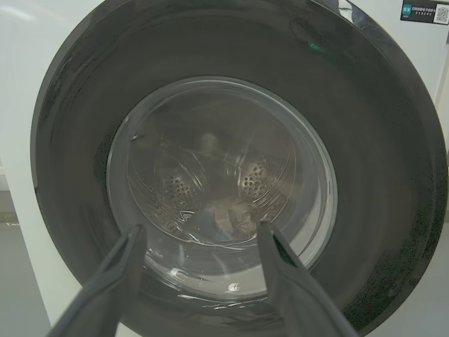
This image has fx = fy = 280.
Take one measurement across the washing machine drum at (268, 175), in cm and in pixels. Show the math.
Real span ≈ 44.1 cm
Edges: (34, 175), (446, 175)
Apparent span = 446 - 34 = 412 px
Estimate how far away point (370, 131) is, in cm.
25.5
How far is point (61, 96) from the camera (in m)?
0.304
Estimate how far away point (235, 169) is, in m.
0.402
